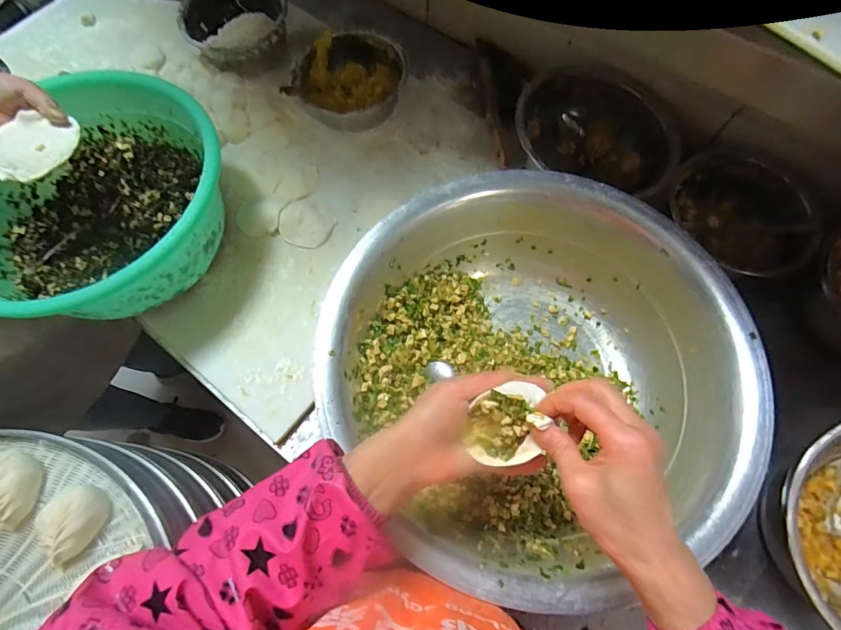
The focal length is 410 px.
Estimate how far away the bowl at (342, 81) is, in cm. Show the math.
Edges: (279, 88), (400, 88)
Real size ≈ 21.1 cm
Size in the image = 400 − 279 = 121 px
Distance = focal length × real size ÷ size in the image = 410 × 21.1 ÷ 121 = 71.5 cm
